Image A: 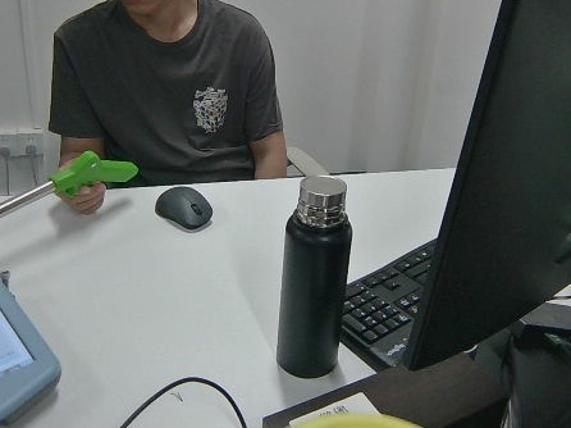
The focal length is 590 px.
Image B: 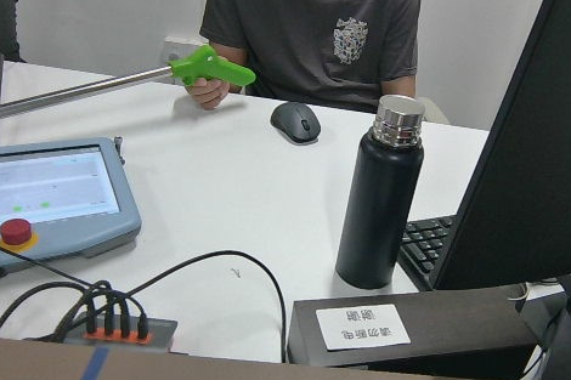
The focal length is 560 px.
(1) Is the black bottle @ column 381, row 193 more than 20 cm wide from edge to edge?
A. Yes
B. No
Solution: B
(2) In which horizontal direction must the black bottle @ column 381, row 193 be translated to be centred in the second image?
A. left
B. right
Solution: A
